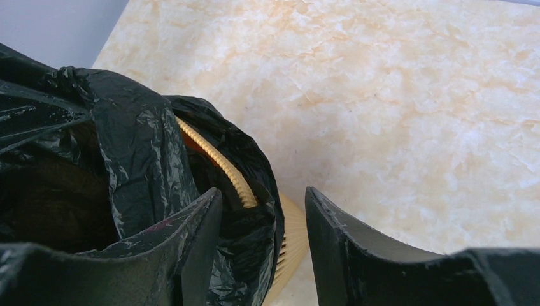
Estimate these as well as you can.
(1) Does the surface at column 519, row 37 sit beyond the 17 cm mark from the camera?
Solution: yes
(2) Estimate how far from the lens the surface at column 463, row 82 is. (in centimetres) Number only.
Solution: 41.0
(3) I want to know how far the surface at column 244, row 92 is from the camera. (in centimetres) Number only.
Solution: 52.7
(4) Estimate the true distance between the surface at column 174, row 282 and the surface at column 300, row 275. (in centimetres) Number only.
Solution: 38.2
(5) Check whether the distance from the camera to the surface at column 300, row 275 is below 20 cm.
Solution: no
